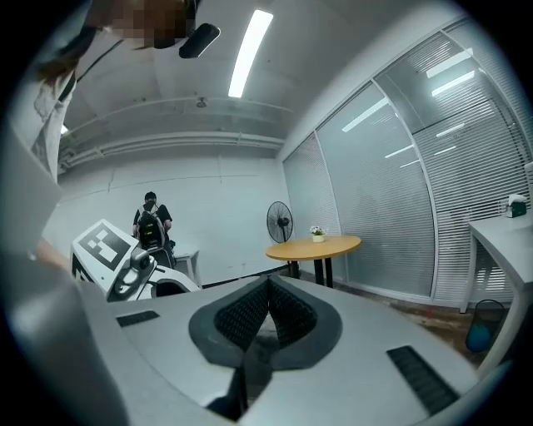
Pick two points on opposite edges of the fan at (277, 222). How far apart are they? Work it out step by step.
Real size: about 49.9 cm
Endpoints: (266, 222), (292, 222)
Size in the image = 292 - 266 = 26 px
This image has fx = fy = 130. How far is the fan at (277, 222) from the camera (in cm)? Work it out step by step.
Depth = focal length * real size / size in the image = 130 * 49.9 / 26 = 249.5 cm
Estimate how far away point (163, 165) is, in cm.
200.6
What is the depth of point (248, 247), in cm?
245.6
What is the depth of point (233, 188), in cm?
250.2
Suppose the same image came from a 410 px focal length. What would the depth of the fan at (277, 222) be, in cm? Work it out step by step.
Depth = focal length * real size / size in the image = 410 * 49.9 / 26 = 786.9 cm
